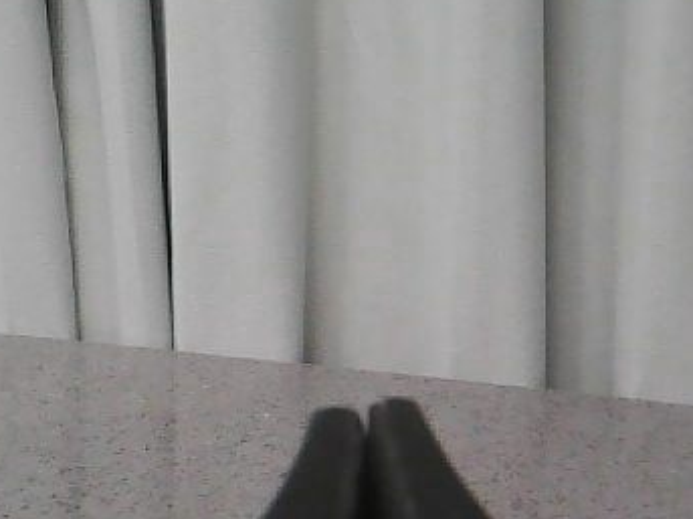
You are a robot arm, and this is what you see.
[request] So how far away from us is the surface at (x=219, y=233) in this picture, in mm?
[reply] Around 682 millimetres.
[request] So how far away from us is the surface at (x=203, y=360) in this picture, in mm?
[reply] Around 697 millimetres.
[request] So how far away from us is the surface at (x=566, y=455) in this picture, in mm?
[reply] Around 562 millimetres.
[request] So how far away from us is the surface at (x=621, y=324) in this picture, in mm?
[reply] Around 638 millimetres.
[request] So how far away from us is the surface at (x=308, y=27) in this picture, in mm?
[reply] Around 656 millimetres.
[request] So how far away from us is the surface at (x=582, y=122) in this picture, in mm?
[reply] Around 622 millimetres.
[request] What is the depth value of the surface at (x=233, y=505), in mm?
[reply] Around 505 millimetres.
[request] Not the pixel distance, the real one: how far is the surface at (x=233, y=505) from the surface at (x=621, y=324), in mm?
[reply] Around 281 millimetres.
